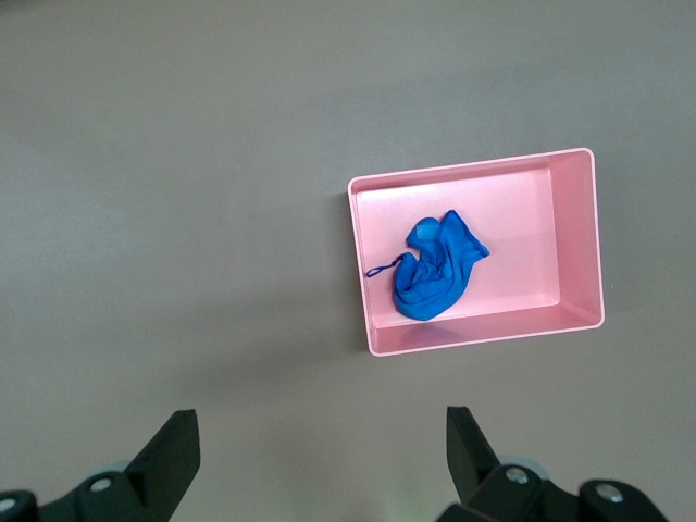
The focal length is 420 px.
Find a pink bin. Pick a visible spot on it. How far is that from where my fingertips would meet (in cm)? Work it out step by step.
Where the fingertips would meet: at (322, 415), depth ≈ 16.4 cm
Pink bin: at (524, 248), depth ≈ 64.9 cm
Forward = object depth - fingertip depth = 64.9 - 16.4 = 48.5 cm
Right of the fingertips ≈ 28.0 cm
Down from the fingertips ≈ -8.2 cm
Total distance = √(forward² + right² + down²) = √(48.5² + 28.0² + (-8.2)²) = 56.6 cm
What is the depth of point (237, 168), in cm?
63.6
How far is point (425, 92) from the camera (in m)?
0.624
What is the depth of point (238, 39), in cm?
61.5
